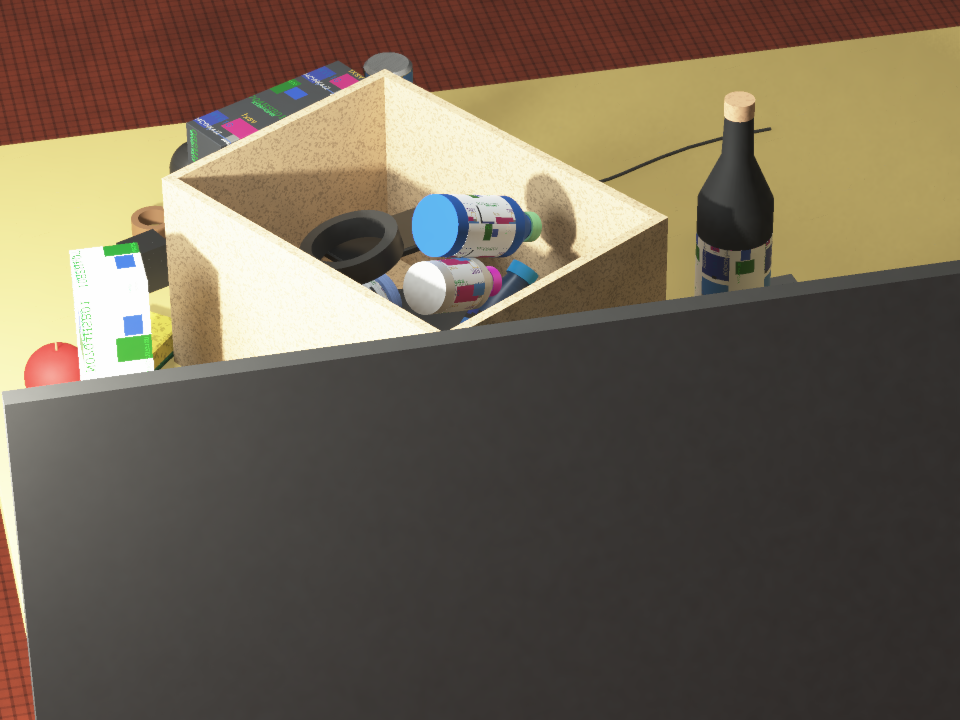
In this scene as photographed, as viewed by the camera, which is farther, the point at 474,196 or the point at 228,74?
the point at 228,74

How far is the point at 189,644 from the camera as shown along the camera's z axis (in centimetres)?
313.6

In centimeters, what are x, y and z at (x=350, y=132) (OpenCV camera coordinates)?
(-13.3, -23.3, 367.5)

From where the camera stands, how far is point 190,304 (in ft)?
11.73

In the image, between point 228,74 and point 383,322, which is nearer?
point 383,322

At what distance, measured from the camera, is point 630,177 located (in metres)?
3.93

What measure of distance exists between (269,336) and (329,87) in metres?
0.38

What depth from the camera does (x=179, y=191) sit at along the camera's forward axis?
3.50 meters

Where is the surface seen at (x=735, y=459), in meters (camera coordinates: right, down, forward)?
(0.225, 0.088, 3.159)

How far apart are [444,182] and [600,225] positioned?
0.23m

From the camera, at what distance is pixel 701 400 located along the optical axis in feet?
10.21

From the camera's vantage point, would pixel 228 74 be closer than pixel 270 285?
No

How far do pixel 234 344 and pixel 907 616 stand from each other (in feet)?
2.38

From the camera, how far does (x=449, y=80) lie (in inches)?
226.58

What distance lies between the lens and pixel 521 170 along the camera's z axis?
3573 millimetres

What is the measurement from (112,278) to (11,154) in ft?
2.03

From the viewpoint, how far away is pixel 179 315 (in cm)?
359.9

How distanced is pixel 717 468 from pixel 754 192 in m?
0.44

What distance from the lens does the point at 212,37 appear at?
231.27 inches

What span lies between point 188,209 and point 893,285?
2.523 feet

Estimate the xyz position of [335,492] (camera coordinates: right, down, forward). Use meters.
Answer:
(-0.124, 0.114, 3.079)

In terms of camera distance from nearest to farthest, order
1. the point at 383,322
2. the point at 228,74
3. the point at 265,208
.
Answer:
the point at 383,322 → the point at 265,208 → the point at 228,74

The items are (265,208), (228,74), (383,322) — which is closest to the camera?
(383,322)
